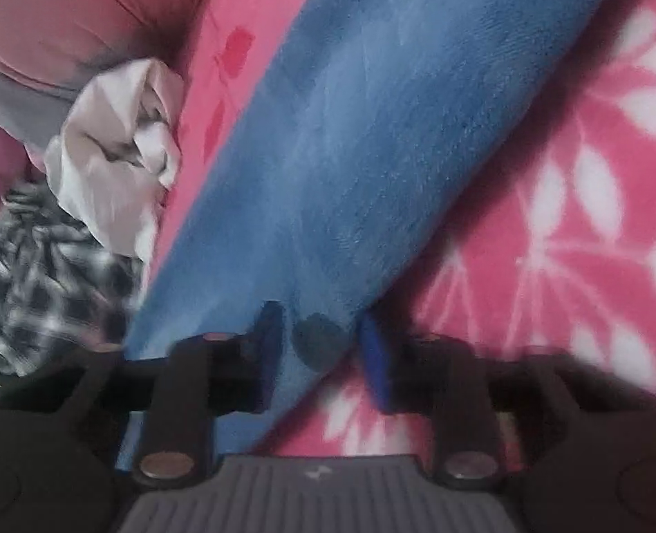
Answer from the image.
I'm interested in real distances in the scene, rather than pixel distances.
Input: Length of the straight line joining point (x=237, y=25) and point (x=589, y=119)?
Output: around 34.5 centimetres
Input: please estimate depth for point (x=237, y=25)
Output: around 37.7 centimetres
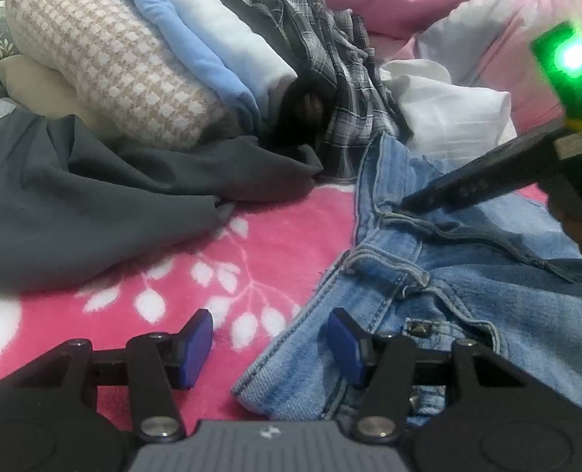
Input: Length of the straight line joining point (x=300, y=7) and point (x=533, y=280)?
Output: around 29.1 centimetres
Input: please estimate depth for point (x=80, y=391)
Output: around 6.6 centimetres
